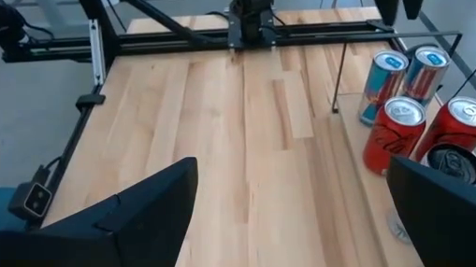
Ignoring horizontal offset, is the red can at [399, 123] down or up from the blue canned beverage at [389, 62] in the frame?
Down
From this view, does the red can at [399, 123] appear narrower than 2 cm?
No
